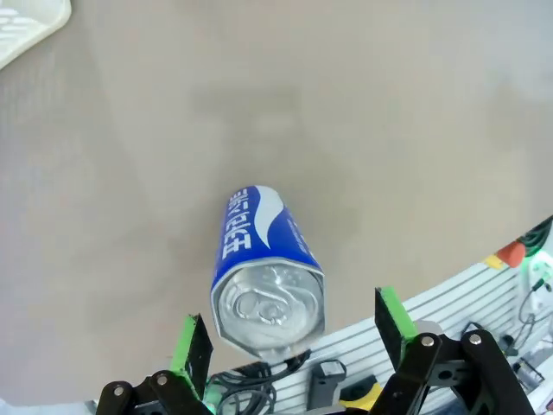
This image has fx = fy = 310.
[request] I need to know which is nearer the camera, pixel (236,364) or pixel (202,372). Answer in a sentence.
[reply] From the camera's viewpoint, the closer of pixel (236,364) and pixel (202,372) is pixel (202,372).
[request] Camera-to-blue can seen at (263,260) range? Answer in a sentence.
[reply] From the lens, the blue can seen at (263,260) is about 11.3 cm away.
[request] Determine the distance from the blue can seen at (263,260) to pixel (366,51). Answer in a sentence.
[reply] The distance of the blue can seen at (263,260) from pixel (366,51) is about 19.9 cm.
